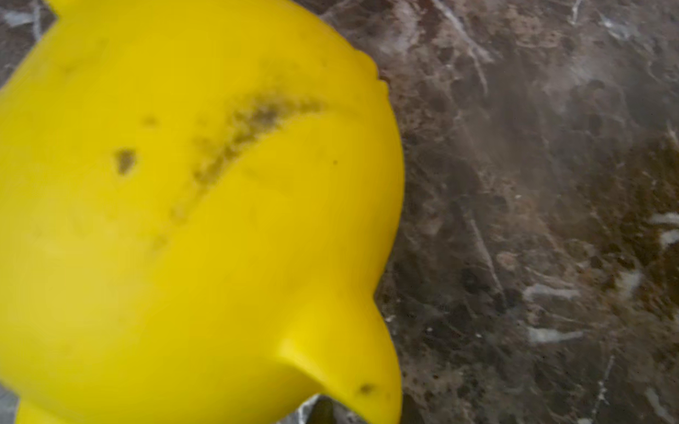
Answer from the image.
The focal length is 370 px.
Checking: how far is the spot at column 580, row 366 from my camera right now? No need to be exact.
approx. 15 centimeters
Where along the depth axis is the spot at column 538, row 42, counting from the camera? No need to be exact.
approx. 18 centimeters
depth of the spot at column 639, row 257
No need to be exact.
approx. 16 centimeters
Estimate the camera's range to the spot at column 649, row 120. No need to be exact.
approx. 17 centimeters
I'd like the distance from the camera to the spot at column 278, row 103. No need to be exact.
approx. 7 centimeters
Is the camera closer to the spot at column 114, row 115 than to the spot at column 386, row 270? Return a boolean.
true
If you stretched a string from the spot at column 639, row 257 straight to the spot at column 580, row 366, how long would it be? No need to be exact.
approx. 5 centimeters
